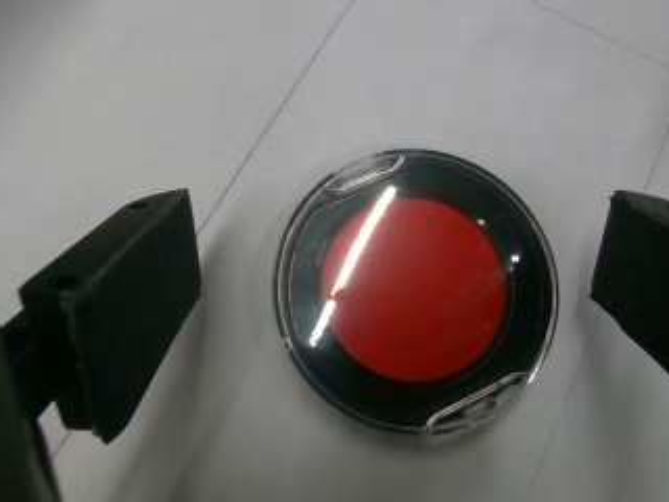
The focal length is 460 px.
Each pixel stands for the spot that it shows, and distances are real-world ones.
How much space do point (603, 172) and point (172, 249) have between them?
0.346 feet

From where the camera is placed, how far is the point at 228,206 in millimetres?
111

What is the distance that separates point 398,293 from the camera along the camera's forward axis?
9.7 cm

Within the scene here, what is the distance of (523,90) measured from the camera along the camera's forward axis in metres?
0.12

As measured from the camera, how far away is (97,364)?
6.6 centimetres

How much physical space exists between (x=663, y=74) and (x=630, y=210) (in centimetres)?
7.1

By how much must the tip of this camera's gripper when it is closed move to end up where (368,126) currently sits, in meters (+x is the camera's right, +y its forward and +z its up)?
(-0.004, 0.010, 0.028)

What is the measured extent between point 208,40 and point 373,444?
109mm

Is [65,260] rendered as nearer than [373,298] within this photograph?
Yes

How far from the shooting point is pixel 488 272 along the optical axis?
0.10 metres

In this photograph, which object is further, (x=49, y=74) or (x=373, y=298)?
(x=49, y=74)

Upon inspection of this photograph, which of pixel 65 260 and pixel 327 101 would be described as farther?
pixel 327 101

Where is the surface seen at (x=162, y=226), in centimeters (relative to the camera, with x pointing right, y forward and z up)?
(-2.9, 7.9, 0.4)

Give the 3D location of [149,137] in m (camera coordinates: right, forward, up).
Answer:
(-0.046, 0.116, 0.028)

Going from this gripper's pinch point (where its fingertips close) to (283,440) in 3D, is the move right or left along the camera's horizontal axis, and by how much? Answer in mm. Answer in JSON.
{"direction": "left", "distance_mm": 24}

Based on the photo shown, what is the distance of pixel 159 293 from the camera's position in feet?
0.26

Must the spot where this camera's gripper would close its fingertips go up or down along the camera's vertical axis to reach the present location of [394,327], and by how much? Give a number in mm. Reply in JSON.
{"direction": "down", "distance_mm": 21}

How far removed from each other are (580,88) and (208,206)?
0.10m

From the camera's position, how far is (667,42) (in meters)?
0.12

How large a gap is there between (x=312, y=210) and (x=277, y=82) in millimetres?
41

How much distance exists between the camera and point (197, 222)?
11.0 cm

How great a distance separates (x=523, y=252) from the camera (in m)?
0.10

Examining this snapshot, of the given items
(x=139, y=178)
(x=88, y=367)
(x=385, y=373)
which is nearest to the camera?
(x=88, y=367)

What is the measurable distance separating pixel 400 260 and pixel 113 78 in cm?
8.7

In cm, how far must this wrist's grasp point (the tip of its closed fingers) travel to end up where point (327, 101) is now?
3.9

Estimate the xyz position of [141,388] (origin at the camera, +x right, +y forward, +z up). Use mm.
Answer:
(-31, 75, -22)

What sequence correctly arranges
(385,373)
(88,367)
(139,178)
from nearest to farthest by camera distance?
1. (88,367)
2. (385,373)
3. (139,178)
